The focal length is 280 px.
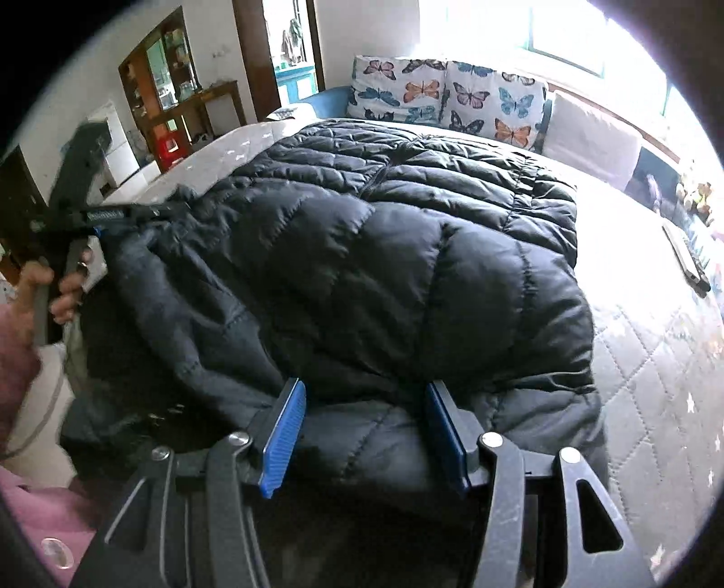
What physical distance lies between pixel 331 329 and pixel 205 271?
0.083m

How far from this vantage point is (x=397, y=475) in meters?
0.091

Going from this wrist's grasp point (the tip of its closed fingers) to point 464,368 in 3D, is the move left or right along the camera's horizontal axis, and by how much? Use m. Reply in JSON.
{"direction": "right", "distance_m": 0.045}

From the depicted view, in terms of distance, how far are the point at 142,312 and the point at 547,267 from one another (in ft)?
0.744

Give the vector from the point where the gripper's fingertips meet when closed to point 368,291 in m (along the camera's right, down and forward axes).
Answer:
(0.001, -0.047, 0.003)

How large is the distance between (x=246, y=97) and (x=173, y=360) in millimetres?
2488

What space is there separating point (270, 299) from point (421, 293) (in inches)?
3.07

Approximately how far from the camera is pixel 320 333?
0.135 meters

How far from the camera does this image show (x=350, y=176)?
0.269 m

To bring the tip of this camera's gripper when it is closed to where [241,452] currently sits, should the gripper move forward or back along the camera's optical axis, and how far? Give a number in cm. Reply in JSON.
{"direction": "back", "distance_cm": 6.3}

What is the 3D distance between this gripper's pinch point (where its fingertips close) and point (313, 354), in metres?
0.031

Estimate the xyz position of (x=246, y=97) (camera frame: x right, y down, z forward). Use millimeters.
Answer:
(-965, -1756, 1617)

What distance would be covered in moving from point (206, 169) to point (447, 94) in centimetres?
126.7

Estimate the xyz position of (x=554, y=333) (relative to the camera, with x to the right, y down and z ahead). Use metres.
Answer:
(0.093, 0.010, 0.114)

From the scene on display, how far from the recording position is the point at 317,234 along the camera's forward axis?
143 millimetres

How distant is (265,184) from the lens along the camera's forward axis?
0.856ft

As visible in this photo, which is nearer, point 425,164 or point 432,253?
point 432,253

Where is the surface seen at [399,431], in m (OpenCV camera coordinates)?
(0.015, 0.050, 0.108)

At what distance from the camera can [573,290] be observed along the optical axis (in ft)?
0.395

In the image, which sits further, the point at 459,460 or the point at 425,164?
the point at 425,164

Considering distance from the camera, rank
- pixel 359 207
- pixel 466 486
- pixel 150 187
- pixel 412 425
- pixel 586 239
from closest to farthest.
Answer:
pixel 466 486 → pixel 412 425 → pixel 359 207 → pixel 586 239 → pixel 150 187

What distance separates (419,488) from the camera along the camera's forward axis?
86 millimetres

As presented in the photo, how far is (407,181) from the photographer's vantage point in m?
0.255

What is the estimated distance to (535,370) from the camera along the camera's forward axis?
0.372ft

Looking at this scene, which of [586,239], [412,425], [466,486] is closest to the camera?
[466,486]

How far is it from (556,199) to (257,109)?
2370mm

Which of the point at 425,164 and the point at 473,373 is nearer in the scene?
the point at 473,373
